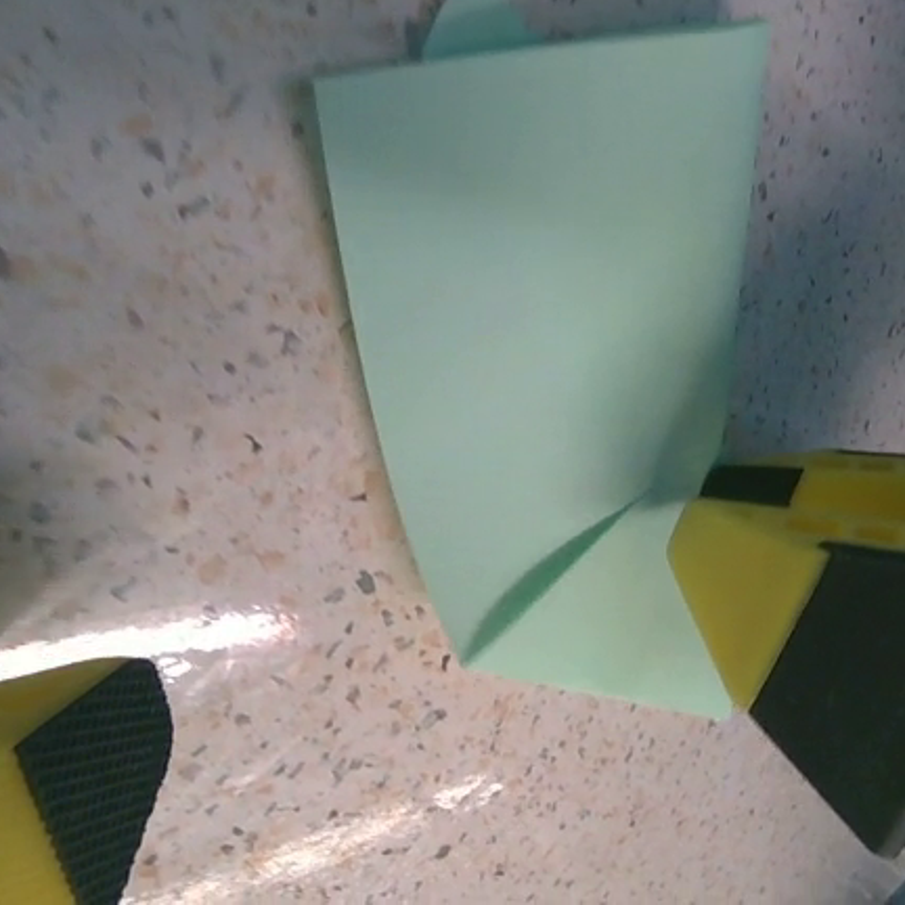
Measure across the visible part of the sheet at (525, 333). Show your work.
Real size ≈ 12.0 cm
Edges: (507, 676), (541, 46)
Apparent size = √((541 - 507)² + (676 - 46)²) = 631 px
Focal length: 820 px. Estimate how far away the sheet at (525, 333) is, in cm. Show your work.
Depth = focal length · real size / apparent size = 820 · 12.0 / 631 = 15.6 cm
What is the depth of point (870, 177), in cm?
22.3
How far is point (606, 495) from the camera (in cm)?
17.6
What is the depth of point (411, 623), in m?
0.147
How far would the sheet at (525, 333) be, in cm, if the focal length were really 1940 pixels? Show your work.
Depth = focal length · real size / apparent size = 1940 · 12.0 / 631 = 36.9 cm
